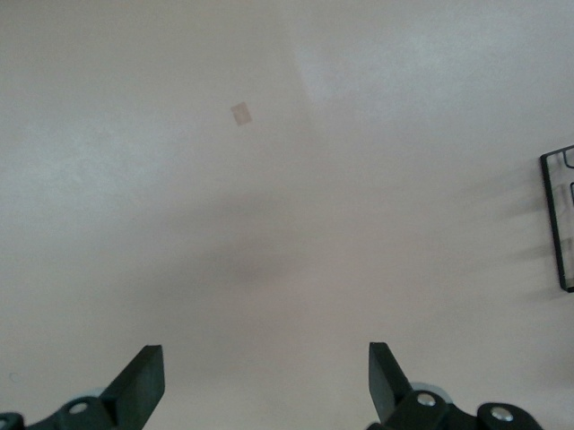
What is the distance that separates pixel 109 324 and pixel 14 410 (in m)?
0.300

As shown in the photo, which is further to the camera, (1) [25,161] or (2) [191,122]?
(1) [25,161]

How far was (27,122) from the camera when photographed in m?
0.553

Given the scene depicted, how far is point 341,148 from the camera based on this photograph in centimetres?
52.5

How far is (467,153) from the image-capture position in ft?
1.682

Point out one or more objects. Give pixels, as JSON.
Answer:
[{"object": "rack", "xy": [561, 220]}]

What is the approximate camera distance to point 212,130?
533 millimetres

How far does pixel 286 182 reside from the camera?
21.41 inches

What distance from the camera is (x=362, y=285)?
1.887 ft

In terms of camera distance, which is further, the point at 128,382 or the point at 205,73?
the point at 205,73

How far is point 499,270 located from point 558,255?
0.291 feet

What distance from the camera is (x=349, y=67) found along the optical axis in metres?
0.497

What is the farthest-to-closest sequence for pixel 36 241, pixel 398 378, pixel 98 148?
pixel 36 241 → pixel 98 148 → pixel 398 378

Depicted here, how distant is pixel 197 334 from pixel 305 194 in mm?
320

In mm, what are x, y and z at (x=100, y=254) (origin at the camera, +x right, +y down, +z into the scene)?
(-328, 63, 599)

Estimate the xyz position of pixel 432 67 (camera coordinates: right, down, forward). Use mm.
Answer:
(202, -214, 489)

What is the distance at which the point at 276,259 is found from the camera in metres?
0.576

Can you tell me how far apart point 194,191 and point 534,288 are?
56.8 cm
